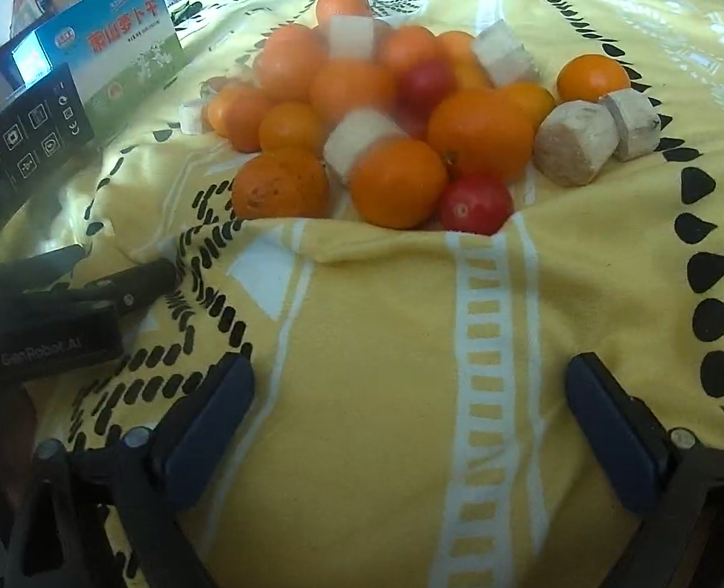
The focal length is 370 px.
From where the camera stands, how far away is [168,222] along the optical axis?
0.572 feet

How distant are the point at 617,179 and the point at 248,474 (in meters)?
0.152

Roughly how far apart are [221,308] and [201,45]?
46.1cm

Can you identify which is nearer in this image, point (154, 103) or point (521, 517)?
point (521, 517)

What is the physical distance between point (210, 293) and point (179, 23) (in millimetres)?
866

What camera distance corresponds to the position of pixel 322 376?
10.7cm

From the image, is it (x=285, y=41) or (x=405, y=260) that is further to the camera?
(x=285, y=41)

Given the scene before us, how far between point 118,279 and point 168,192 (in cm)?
8.3

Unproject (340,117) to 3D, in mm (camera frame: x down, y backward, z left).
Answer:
(-80, -155, 11)

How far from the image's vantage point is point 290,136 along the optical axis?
17.1cm

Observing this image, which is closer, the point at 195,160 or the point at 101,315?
the point at 101,315

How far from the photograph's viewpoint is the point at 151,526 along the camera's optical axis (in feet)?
0.161

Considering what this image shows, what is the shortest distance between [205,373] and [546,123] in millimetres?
156

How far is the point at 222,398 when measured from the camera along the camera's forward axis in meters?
0.089

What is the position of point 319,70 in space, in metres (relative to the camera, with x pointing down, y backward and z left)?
(-0.109, -0.157, 0.024)

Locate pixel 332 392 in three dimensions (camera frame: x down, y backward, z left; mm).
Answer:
(28, -103, 9)

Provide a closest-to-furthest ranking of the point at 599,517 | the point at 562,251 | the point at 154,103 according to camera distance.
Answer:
the point at 599,517 → the point at 562,251 → the point at 154,103

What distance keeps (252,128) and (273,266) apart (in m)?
0.102

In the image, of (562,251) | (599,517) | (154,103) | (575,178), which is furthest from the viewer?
(154,103)

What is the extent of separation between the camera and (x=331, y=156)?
14.9 centimetres

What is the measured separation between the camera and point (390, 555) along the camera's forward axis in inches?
2.74

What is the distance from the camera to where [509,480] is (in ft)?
0.258

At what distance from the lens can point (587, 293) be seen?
101 mm
